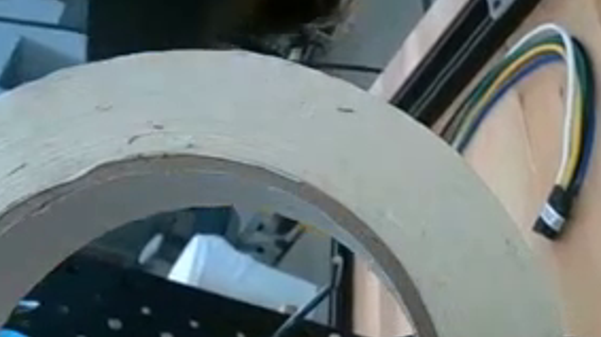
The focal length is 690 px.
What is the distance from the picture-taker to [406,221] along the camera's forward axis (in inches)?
3.81

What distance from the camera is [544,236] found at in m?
0.431

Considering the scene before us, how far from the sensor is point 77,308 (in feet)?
1.166

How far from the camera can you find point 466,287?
0.302 ft

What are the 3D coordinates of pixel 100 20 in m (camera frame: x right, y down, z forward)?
(-0.043, -0.033, 0.172)

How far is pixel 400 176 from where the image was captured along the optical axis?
0.327 ft

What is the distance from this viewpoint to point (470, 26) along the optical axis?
0.649 meters

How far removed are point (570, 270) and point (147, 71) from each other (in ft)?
1.176

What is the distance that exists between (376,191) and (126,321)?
0.289 metres

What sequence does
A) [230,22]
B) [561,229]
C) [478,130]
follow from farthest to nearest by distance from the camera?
[478,130], [561,229], [230,22]

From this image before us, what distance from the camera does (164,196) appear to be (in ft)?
0.395

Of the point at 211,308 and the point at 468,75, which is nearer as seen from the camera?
the point at 211,308

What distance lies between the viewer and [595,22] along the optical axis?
48.6 centimetres

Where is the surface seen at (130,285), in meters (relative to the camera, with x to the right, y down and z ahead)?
(-0.086, 0.061, 0.376)

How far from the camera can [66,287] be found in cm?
35.9

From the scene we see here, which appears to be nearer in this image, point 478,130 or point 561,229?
point 561,229

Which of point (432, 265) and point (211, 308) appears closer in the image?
point (432, 265)

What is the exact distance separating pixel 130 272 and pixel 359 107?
0.980 feet

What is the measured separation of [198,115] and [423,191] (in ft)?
0.117

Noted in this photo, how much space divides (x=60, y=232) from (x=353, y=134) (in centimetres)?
5.3

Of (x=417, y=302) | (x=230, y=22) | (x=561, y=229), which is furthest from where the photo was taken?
(x=561, y=229)

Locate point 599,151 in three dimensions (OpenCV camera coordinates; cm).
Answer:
(19.3, -1.3, 42.4)

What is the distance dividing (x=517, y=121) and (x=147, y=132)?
0.470m
